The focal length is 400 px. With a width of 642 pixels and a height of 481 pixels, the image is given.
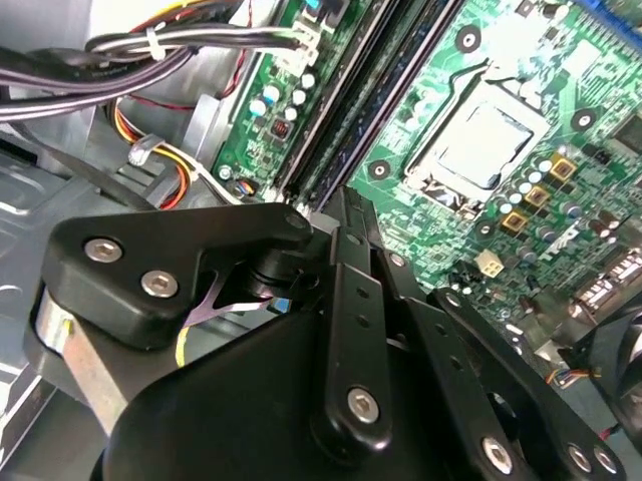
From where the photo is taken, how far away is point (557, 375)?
0.237 metres

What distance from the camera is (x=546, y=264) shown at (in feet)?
0.818

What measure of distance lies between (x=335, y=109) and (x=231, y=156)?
64 millimetres

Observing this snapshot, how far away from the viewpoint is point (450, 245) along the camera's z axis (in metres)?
0.244

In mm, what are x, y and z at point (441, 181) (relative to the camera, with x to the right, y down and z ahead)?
(67, -30, 217)

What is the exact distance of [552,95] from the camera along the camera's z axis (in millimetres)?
196

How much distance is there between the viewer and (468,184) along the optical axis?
216mm

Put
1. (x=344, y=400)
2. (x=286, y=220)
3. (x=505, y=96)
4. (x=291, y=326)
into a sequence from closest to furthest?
(x=344, y=400) < (x=291, y=326) < (x=286, y=220) < (x=505, y=96)

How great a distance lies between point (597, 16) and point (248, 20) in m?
0.158

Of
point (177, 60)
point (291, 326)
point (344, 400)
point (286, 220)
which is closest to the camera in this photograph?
point (344, 400)

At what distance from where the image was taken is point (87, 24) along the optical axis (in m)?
0.201

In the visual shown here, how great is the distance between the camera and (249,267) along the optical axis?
0.367ft

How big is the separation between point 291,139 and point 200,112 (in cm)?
5.1

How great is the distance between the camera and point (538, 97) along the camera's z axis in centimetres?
19.4

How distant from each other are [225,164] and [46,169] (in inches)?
4.25

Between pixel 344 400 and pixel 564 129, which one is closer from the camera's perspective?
pixel 344 400

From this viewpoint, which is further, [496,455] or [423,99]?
[423,99]

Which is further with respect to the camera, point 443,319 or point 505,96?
point 505,96

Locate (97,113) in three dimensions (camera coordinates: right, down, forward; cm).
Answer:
(-10.9, -6.1, 19.3)

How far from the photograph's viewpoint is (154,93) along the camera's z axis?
0.215 meters

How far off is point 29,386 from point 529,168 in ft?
0.810

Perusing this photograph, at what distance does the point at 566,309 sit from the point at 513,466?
21.9cm

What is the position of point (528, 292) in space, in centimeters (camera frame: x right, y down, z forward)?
(13.8, 3.6, 26.1)
